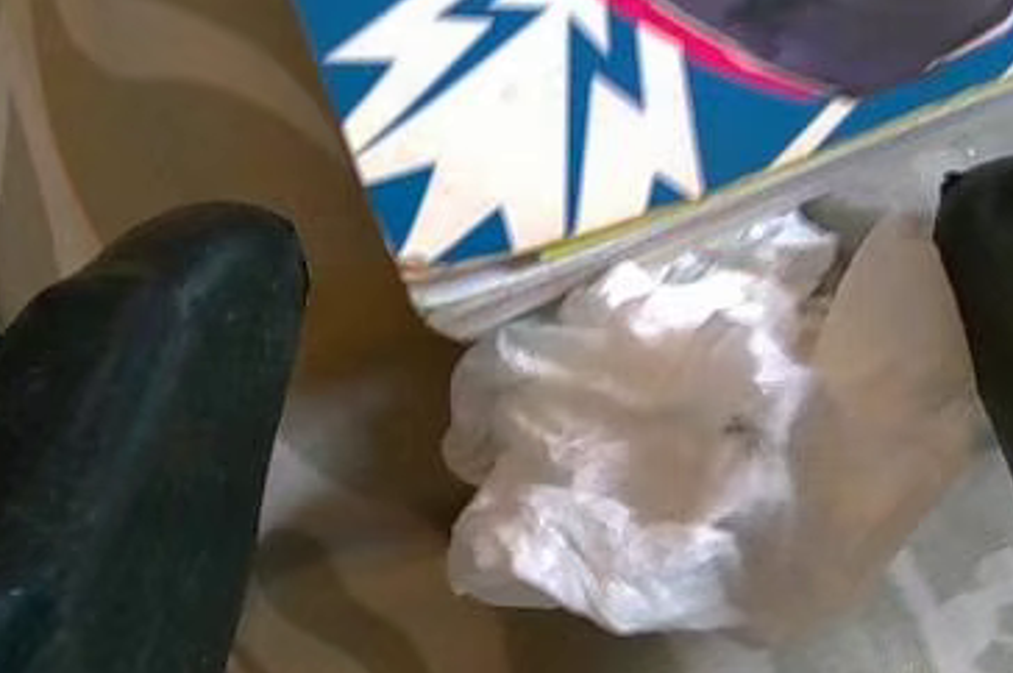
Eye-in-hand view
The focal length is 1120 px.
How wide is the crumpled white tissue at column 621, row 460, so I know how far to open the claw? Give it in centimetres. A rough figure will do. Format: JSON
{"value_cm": 5}
